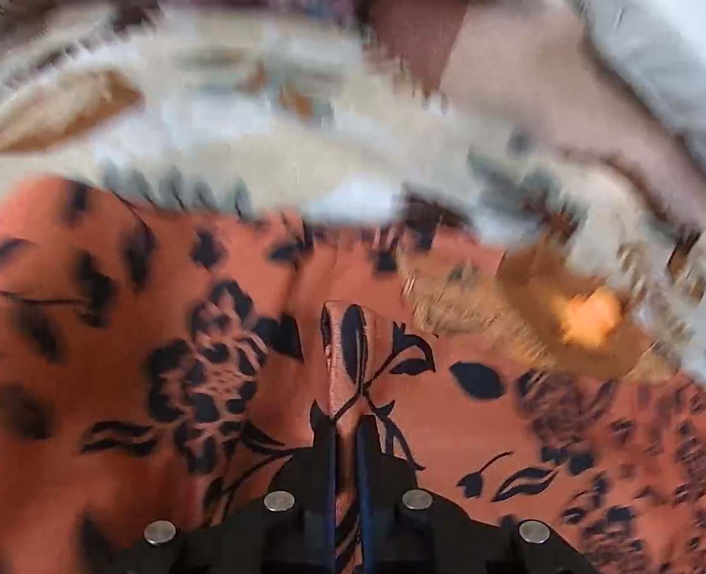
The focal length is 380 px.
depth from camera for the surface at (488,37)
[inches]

14.7 inches

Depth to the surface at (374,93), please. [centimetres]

34.1 centimetres

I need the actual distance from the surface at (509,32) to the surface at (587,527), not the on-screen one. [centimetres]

50.1 centimetres

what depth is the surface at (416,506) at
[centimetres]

7.0 centimetres

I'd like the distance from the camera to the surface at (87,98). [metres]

0.219 metres

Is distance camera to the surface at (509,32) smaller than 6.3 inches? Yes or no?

No

